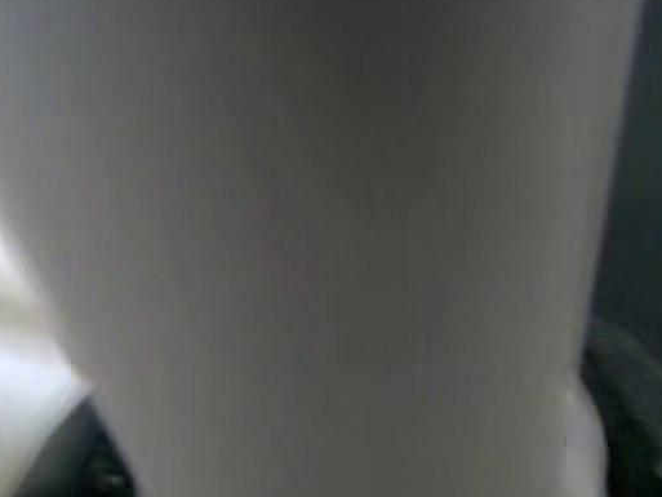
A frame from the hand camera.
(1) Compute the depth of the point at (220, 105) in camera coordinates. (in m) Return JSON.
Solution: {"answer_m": 0.041}
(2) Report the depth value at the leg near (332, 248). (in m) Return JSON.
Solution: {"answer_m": 0.045}
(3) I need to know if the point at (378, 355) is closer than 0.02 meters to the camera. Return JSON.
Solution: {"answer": false}
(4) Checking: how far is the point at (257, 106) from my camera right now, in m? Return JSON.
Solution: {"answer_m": 0.041}
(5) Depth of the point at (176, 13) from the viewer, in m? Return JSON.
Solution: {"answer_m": 0.038}
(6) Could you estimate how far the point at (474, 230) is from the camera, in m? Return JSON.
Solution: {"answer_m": 0.046}
